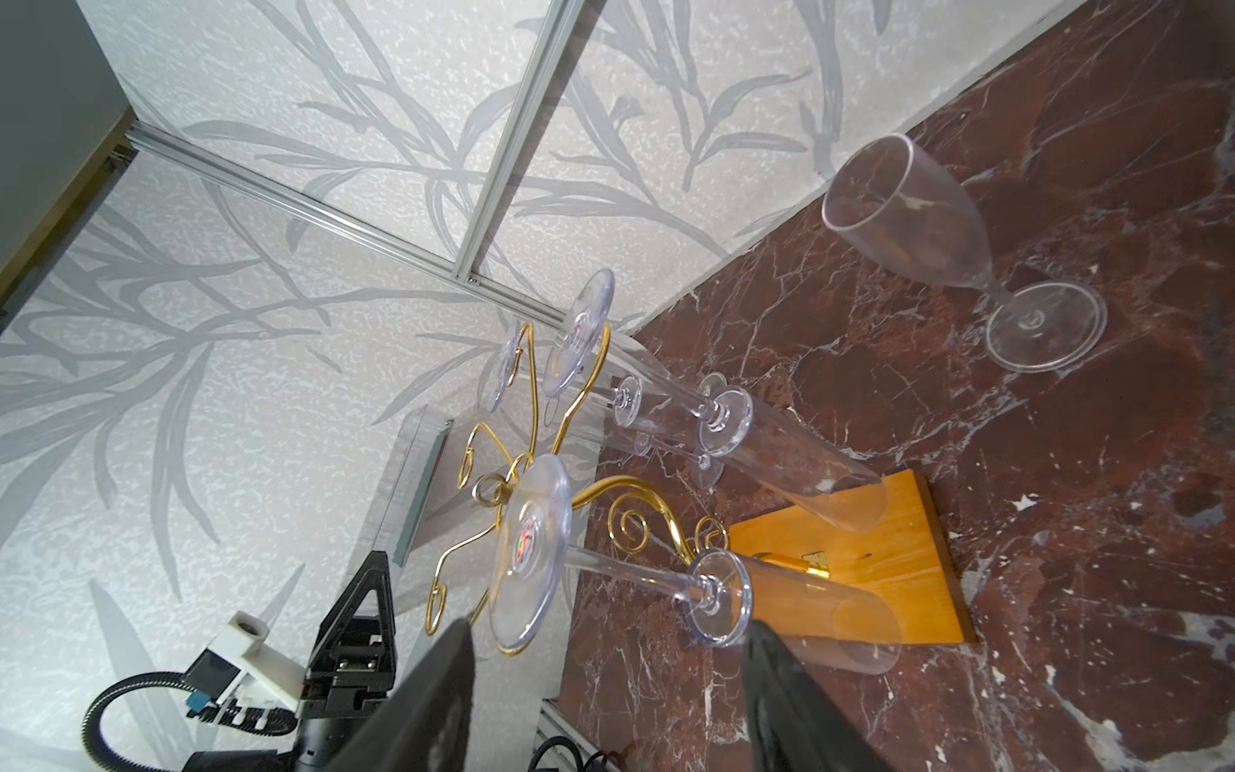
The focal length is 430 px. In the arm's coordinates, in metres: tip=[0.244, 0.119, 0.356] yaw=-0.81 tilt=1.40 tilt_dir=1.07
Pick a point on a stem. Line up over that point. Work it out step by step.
Stem: pixel (688, 588)
Where the gripper would land: (1190, 738)
Gap right in the picture ~ -0.088 m
Gap up in the picture ~ 0.056 m
Picture right, in the arm's axes = (cos(yaw), sin(yaw)) = (cos(-0.81), sin(-0.81)) = (0.689, -0.724)
Picture up, in the arm's axes = (-sin(yaw), cos(yaw)) = (0.724, 0.689)
Move = gap right * picture right + gap up * picture up = -0.088 * (0.689, -0.724) + 0.056 * (0.724, 0.689) = (-0.020, 0.102) m
Target = tip + move = (0.244, 0.119) + (-0.020, 0.102) = (0.224, 0.221) m
Distance to move = sqrt((-0.020)**2 + 0.102**2) = 0.104 m
Lined up to begin with (within 0.02 m)? 0.104 >= 0.02, so no
